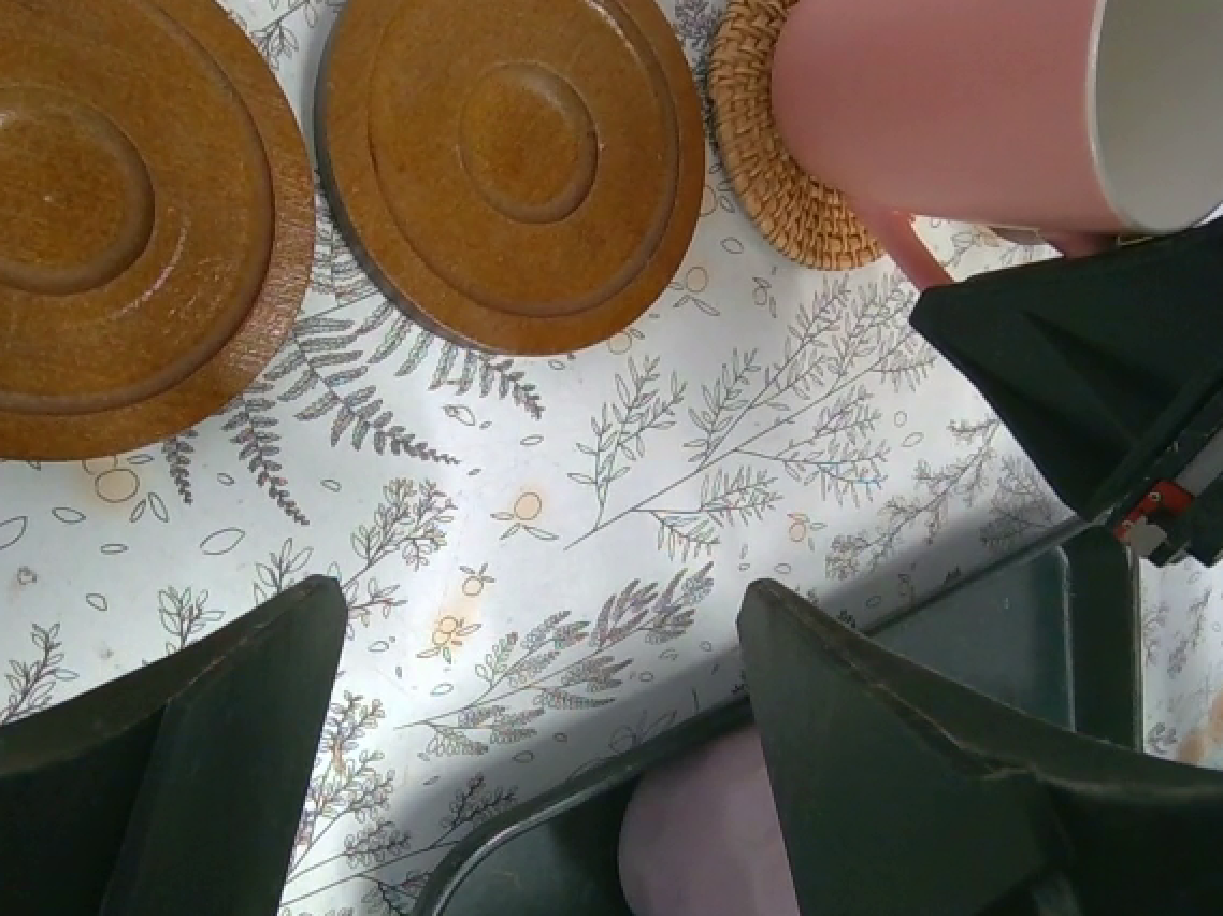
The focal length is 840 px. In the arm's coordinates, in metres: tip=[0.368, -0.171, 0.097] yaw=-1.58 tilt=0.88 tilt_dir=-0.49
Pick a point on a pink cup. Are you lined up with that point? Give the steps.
Pink cup: pixel (942, 80)
Where the gripper would land if lowered vertically: (387, 525)
Offset right in the image ≈ 0.108 m
Offset up in the image ≈ 0.108 m
Image right, in the arm's axes = (cos(yaw), sin(yaw)) = (cos(-1.58), sin(-1.58)) = (-0.009, -1.000)
Image up, in the arm's axes = (-sin(yaw), cos(yaw)) = (1.000, -0.009)
Move = offset right × image right + offset up × image up = 0.108 × (-0.009, -1.000) + 0.108 × (1.000, -0.009) = (0.107, -0.109) m
Target = tip + move = (0.368, -0.171) + (0.107, -0.109) = (0.475, -0.280) m
Distance to move = √(0.107² + (-0.109)²) = 0.153 m
Lined up (within 0.02 m)? 0.153 ≥ 0.02, so no
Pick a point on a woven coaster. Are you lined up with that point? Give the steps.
Woven coaster: pixel (759, 112)
Where the gripper would land if lowered vertically: (387, 525)
Offset right in the image ≈ 0.115 m
Offset up in the image ≈ 0.120 m
Image right, in the arm's axes = (cos(yaw), sin(yaw)) = (cos(-1.58), sin(-1.58)) = (-0.009, -1.000)
Image up, in the arm's axes = (-sin(yaw), cos(yaw)) = (1.000, -0.009)
Move = offset right × image right + offset up × image up = 0.115 × (-0.009, -1.000) + 0.120 × (1.000, -0.009) = (0.119, -0.116) m
Target = tip + move = (0.368, -0.171) + (0.119, -0.116) = (0.487, -0.287) m
Distance to move = √(0.119² + (-0.116)²) = 0.166 m
Lined up (within 0.02 m)? 0.166 ≥ 0.02, so no
